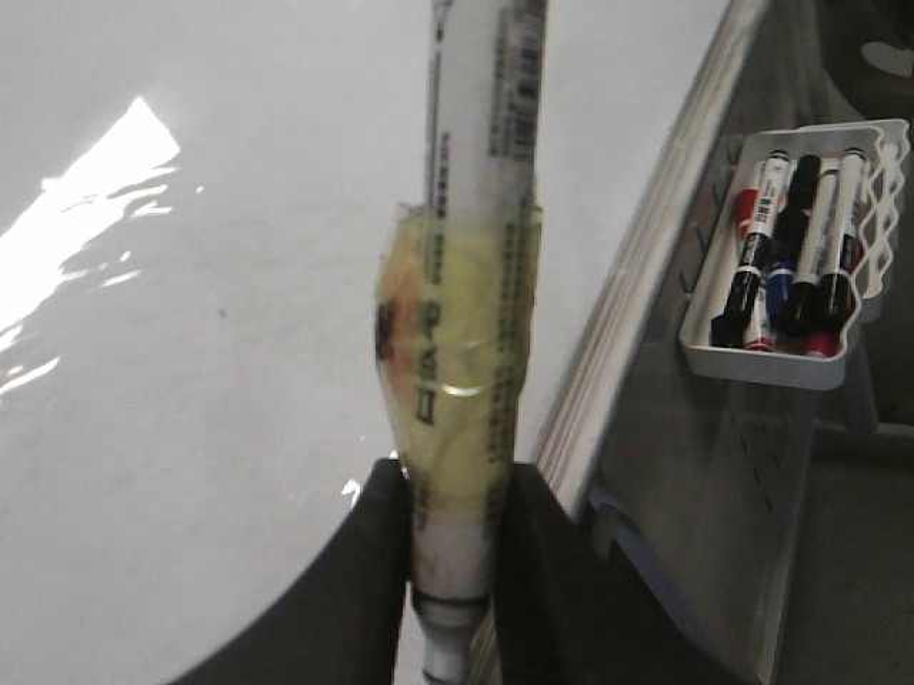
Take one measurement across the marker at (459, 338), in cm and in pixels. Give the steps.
Real size ≈ 2.0 cm
Opposite edges: (375, 330), (528, 345)
Size in the image = sqrt((528 - 375)^2 + (345 - 330)^2) = 154 px
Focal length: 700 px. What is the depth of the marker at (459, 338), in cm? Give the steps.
Distance from the camera = focal length * real size / size in the image = 700 * 2.0 / 154 = 9.1 cm
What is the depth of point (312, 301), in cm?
20.7
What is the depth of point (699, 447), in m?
0.442
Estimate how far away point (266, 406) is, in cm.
19.1
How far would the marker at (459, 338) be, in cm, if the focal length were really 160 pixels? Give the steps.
Distance from the camera = focal length * real size / size in the image = 160 * 2.0 / 154 = 2.1 cm
